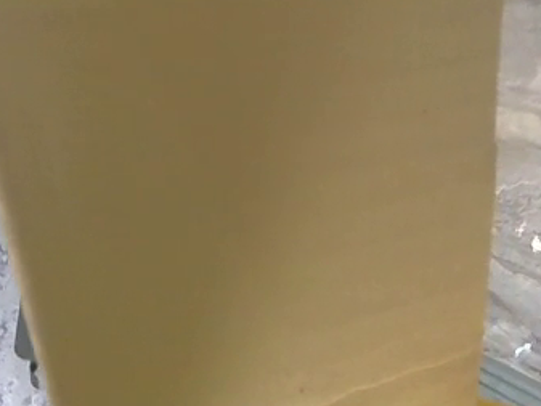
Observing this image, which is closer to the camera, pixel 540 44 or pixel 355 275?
pixel 355 275

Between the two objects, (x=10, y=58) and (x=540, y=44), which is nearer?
(x=10, y=58)

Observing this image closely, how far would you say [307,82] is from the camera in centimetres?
5.1

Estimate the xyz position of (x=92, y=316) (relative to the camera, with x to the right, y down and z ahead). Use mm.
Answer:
(-15, 10, 53)

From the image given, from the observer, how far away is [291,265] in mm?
56

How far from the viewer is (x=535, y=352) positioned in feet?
0.956

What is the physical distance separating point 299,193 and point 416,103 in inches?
0.51

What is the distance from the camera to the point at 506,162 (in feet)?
0.580

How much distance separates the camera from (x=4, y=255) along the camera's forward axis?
28.45 inches

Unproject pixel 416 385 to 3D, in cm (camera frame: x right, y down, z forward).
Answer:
(1.5, 1.9, 6.4)

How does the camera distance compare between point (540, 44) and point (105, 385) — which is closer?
point (105, 385)

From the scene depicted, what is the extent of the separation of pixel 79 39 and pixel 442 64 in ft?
0.098

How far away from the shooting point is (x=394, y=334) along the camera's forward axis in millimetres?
62

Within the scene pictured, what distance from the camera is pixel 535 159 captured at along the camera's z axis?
16.5cm

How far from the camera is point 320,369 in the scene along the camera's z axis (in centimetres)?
6.0

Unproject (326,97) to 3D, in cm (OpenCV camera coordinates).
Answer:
(0.5, -0.9, 5.2)

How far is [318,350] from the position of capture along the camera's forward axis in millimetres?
60

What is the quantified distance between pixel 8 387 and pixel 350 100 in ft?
2.584

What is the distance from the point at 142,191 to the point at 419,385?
0.115 ft

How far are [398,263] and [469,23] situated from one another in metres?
0.023
